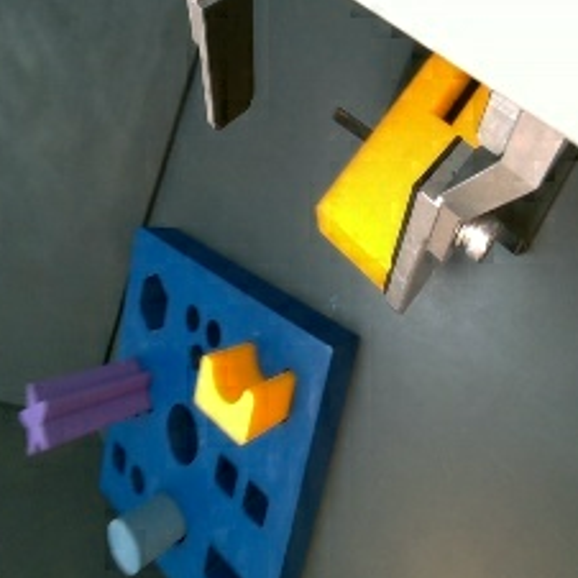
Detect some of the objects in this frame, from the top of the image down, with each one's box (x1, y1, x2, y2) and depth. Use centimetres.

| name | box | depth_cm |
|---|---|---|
| yellow block | [317, 54, 488, 289] | 21.1 |
| yellow block | [194, 343, 297, 445] | 28.6 |
| purple star-shaped peg | [18, 361, 151, 455] | 32.5 |
| light blue cylinder | [107, 494, 187, 575] | 33.3 |

